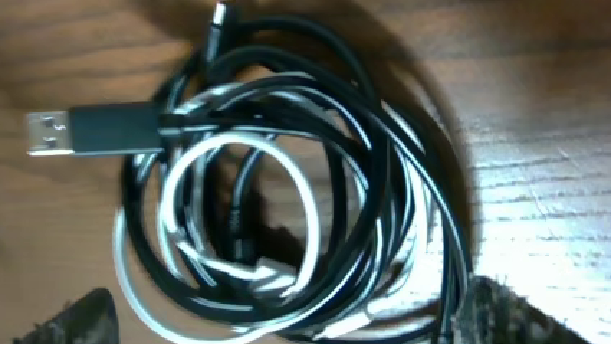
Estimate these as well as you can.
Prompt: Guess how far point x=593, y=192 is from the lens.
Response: 12.5 cm

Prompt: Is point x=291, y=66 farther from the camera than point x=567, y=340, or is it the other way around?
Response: point x=291, y=66

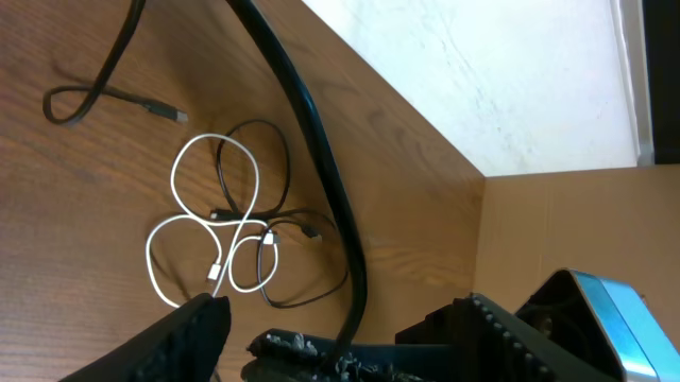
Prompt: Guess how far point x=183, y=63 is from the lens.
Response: 38.6 cm

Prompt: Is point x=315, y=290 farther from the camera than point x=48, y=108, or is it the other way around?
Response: point x=315, y=290

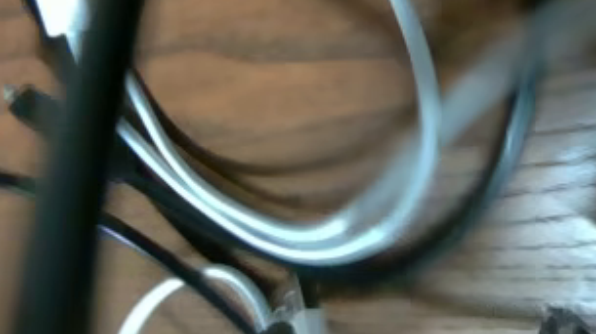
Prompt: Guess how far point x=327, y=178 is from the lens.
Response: 13.4 cm

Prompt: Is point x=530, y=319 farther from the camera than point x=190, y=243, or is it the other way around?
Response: point x=190, y=243

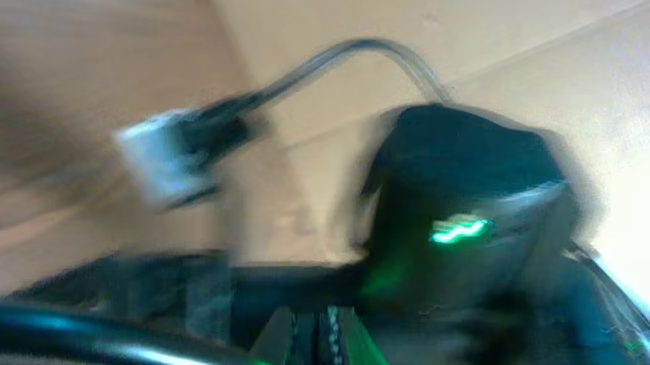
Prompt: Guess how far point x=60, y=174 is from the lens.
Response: 42.2 cm

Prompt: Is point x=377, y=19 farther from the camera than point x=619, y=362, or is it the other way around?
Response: point x=377, y=19

